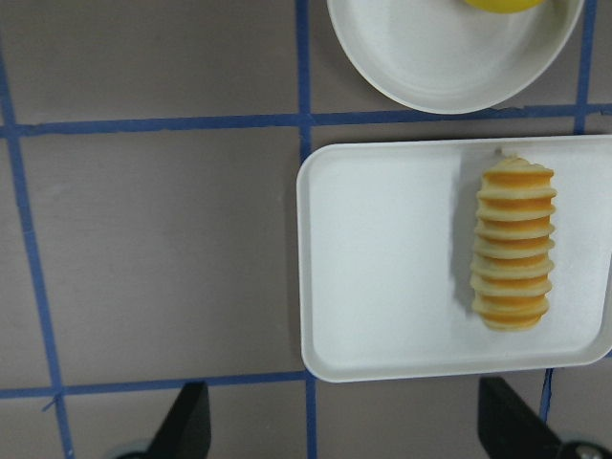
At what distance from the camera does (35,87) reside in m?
0.352

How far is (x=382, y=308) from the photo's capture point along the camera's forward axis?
1.373 ft

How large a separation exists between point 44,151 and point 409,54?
310 millimetres

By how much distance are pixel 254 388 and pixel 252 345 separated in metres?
0.046

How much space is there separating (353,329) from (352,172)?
0.149m

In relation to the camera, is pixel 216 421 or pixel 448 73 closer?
pixel 448 73

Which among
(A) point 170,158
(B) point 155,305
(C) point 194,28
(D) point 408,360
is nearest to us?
(C) point 194,28

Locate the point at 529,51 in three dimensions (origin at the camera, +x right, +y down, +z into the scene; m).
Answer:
(0.178, -0.143, 0.356)

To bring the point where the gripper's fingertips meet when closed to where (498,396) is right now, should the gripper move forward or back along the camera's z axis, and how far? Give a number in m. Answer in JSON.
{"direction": "back", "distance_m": 0.030}

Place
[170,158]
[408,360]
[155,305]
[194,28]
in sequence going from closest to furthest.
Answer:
[194,28]
[170,158]
[155,305]
[408,360]

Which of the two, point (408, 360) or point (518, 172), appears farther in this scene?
point (408, 360)

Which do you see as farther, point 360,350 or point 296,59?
point 360,350

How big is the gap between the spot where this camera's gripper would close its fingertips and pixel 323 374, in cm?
27.7

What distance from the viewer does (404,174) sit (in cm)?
38.8

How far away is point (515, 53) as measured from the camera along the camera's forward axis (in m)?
0.361

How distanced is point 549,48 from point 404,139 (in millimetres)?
129

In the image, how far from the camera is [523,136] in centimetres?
38.8

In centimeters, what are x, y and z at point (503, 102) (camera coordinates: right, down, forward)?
(16.7, -10.8, 37.9)

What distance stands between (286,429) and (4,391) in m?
0.271

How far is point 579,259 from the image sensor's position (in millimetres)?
419

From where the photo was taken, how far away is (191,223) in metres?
0.388

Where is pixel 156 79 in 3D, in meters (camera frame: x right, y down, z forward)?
(-0.122, -0.120, 0.357)

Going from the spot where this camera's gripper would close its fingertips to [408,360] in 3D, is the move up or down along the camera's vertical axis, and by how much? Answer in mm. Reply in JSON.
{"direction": "down", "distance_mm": 71}

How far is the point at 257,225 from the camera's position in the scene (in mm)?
393

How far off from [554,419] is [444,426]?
0.388ft

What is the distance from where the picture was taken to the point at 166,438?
4.42 inches

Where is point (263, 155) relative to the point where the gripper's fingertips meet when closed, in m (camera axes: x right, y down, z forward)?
(-0.050, -0.121, 0.217)
